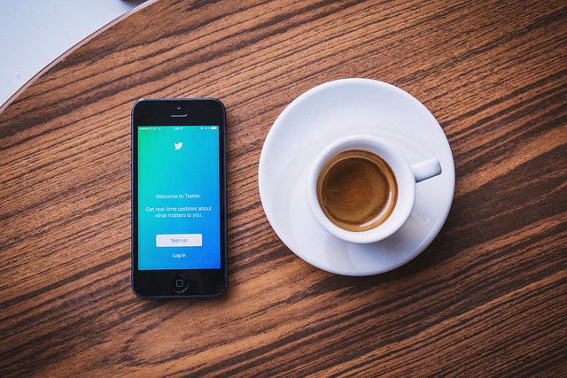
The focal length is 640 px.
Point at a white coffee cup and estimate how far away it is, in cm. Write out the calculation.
Pixel: (400, 179)
Edge pixels: (310, 202), (439, 168)
Apparent size = √((439 - 310)² + (202 - 168)²) = 133 px
True size ≈ 7.6 cm
Depth = focal length · true size / apparent size = 640 · 7.6 / 133 = 36.6 cm
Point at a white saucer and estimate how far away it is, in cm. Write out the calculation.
Pixel: (330, 127)
Edge pixels: (343, 273), (361, 79)
Apparent size = √((361 - 343)² + (273 - 79)²) = 195 px
True size ≈ 11.9 cm
Depth = focal length · true size / apparent size = 640 · 11.9 / 195 = 39.1 cm
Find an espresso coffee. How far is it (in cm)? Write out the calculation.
Pixel: (357, 190)
Edge pixels: (332, 157), (381, 223)
Apparent size = √((381 - 332)² + (223 - 157)²) = 82 px
True size ≈ 5.1 cm
Depth = focal length · true size / apparent size = 640 · 5.1 / 82 = 39.8 cm
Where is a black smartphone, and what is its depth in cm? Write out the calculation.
Pixel: (178, 197)
Edge pixels: (178, 98), (178, 297)
Apparent size = 297 - 98 = 199 px
True size ≈ 12.7 cm
Depth = focal length · true size / apparent size = 640 · 12.7 / 199 = 40.8 cm
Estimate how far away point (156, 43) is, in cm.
40.3
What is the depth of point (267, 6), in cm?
40.3
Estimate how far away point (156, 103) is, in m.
0.404
